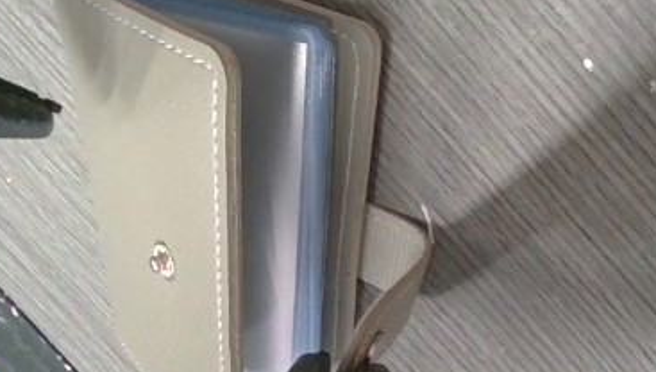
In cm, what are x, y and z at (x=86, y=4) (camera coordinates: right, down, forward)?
(-4.7, -3.5, 15.6)

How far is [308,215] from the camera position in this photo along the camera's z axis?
15.9cm

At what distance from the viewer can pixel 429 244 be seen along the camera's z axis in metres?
0.17

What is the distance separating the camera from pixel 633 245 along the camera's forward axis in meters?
0.15

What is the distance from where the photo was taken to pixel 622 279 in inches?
5.91

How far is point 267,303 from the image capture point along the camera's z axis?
17.2cm

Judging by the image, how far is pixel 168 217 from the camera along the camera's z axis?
0.510 feet

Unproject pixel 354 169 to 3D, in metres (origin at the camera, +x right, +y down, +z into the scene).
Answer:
(0.006, -0.003, 0.162)

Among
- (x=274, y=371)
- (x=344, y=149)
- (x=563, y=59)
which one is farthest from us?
(x=274, y=371)

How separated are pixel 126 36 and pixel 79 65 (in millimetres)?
26

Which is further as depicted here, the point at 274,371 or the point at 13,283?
the point at 13,283

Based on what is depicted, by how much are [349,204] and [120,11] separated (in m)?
0.06

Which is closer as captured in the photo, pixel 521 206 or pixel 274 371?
pixel 521 206

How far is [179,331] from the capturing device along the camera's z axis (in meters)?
0.17

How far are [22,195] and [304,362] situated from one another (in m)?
0.15

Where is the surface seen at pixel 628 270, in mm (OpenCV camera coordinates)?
(59, 17, 149)

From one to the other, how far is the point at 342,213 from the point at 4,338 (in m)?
0.20

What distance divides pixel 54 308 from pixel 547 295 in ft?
0.61

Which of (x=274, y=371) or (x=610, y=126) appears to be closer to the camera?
(x=610, y=126)

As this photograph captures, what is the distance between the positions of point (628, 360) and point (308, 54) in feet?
0.30

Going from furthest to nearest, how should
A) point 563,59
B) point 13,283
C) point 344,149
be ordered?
point 13,283 → point 344,149 → point 563,59

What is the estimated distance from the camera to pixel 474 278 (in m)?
0.17

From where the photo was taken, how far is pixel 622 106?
0.14m
